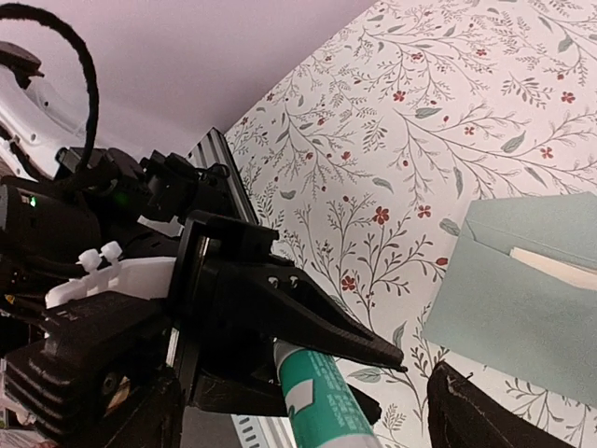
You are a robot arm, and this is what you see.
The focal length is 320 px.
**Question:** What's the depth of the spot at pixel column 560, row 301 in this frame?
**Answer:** 17.8 cm

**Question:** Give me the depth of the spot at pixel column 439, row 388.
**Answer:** 8.4 cm

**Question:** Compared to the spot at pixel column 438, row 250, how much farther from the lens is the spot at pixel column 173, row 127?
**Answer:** 30.9 cm

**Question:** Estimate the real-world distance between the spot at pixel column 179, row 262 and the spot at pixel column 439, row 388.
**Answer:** 11.3 cm

